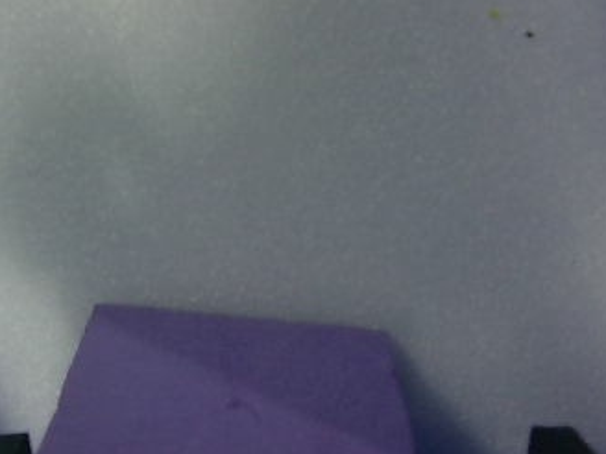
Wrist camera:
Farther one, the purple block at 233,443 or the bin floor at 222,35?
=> The bin floor
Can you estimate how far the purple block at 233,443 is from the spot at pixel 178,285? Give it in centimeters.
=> 4.6 cm
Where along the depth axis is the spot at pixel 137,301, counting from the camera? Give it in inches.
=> 6.9 in
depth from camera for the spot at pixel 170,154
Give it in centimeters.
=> 16.5 cm
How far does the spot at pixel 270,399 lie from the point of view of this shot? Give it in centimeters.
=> 14.9 cm
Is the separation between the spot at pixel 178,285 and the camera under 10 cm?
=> No
